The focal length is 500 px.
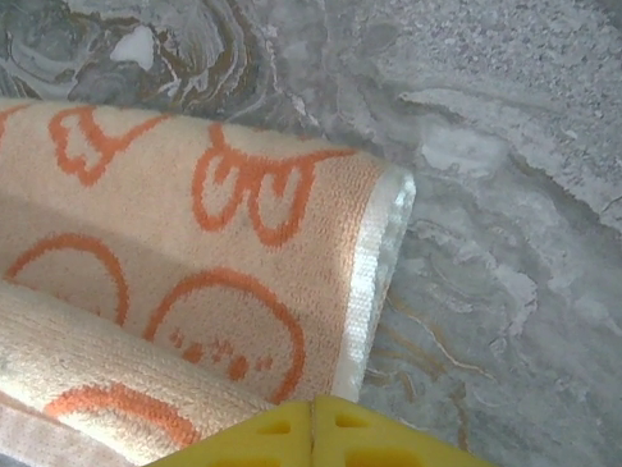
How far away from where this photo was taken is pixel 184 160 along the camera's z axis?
5.91 inches

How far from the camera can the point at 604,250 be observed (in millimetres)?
134

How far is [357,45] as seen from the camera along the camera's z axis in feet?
0.559

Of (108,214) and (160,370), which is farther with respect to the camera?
(108,214)

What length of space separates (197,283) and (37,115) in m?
0.088

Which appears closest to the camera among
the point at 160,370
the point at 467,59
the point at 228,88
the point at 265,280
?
the point at 160,370

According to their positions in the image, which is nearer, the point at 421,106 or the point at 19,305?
the point at 19,305

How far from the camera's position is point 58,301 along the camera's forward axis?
0.445 feet

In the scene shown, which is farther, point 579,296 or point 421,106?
point 421,106

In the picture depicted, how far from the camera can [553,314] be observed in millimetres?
133

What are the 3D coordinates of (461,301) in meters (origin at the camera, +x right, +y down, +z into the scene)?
(0.042, 0.019, 0.140)

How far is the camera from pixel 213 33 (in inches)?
7.43

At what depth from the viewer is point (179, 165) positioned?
151 millimetres

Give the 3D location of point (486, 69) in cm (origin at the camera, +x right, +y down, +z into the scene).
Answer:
(5.5, -5.1, 15.6)

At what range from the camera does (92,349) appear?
0.119 meters

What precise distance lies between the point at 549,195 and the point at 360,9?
9.0cm

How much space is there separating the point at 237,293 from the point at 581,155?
10.5cm

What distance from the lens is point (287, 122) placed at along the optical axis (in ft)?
0.558

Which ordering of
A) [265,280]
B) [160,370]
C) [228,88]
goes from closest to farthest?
[160,370]
[265,280]
[228,88]

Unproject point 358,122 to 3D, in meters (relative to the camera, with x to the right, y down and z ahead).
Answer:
(0.016, -0.036, 0.163)

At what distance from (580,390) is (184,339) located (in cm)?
10.6

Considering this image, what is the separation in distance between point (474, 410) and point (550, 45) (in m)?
0.110

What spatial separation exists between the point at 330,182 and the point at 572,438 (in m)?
0.089
